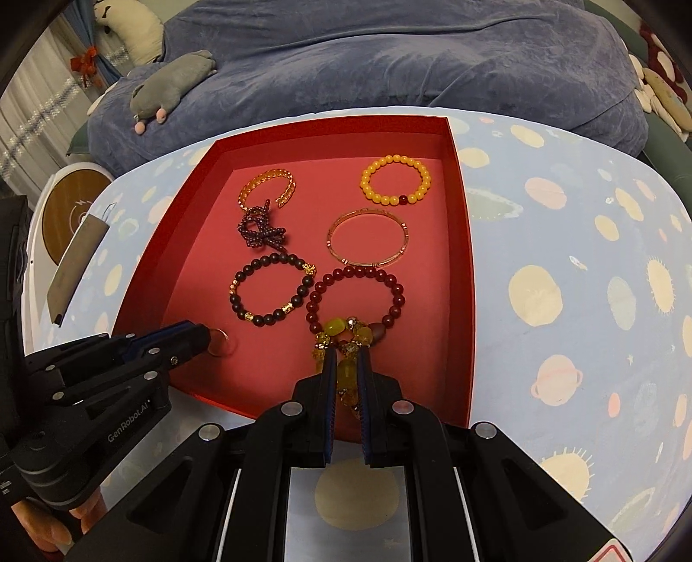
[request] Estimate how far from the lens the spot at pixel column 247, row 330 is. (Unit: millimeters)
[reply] 184 mm
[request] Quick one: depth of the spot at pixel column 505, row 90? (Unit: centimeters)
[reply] 48.1 cm
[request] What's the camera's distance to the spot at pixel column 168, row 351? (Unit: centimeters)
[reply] 11.9 cm
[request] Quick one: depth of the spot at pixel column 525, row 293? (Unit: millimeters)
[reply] 161 mm
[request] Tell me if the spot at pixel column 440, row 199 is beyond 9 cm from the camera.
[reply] Yes
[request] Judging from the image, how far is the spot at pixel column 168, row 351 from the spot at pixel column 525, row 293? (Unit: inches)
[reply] 9.0 in
